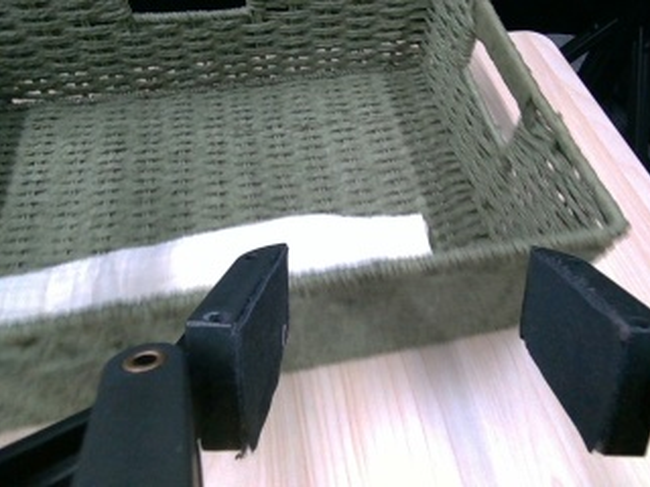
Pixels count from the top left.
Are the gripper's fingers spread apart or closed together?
The gripper's fingers are spread apart.
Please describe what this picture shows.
A robotic gripper with black fingers is positioned in front of a greyish-green woven basket that rests on a light wooden surface and holds a white, cloth-like item.
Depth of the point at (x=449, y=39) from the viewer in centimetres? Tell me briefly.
From the lens, the point at (x=449, y=39) is about 31.6 centimeters away.
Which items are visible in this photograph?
A woven basket, a white piece of material, a light wooden surface and black gripper fingers are visible.
